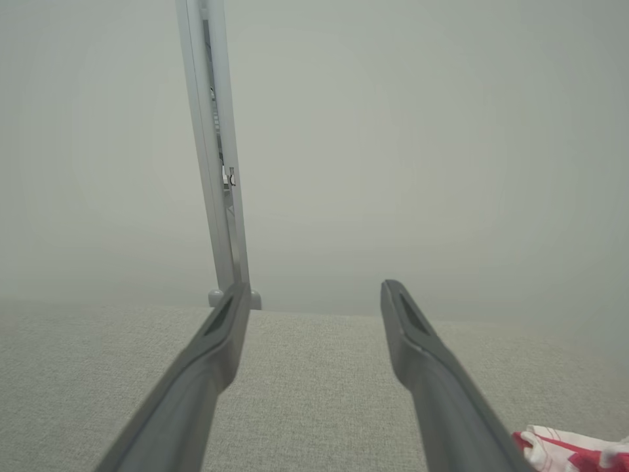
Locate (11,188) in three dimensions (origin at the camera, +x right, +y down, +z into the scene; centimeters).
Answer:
(-65.6, -10.4, 68.0)

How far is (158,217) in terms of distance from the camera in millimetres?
662

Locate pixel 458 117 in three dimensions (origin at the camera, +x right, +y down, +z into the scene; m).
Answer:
(0.233, -0.193, 0.544)

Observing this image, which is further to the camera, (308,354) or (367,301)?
(367,301)

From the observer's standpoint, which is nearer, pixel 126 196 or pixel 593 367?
pixel 593 367

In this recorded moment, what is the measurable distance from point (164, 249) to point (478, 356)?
619 mm

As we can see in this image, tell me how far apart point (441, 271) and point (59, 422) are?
0.604m

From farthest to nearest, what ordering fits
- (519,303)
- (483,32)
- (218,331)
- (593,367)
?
(519,303), (483,32), (593,367), (218,331)

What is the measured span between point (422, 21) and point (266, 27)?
24.1cm

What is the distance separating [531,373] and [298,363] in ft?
0.721

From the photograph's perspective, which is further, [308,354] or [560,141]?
[560,141]

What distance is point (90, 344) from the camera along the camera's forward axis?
32.2 cm

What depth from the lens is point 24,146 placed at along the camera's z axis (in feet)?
2.113

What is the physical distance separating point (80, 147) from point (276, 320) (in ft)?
1.821

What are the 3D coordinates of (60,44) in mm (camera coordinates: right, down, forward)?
(-448, -338, 571)

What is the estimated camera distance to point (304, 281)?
68.1cm

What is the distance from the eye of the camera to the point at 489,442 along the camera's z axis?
2.11 inches

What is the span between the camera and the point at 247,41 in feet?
1.793

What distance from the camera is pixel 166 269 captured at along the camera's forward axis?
27.67 inches

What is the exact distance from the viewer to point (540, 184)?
22.00 inches

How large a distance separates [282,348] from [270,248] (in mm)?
358

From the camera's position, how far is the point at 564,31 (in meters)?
0.487

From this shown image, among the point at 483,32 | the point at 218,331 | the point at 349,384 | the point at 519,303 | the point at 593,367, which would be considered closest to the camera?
the point at 218,331
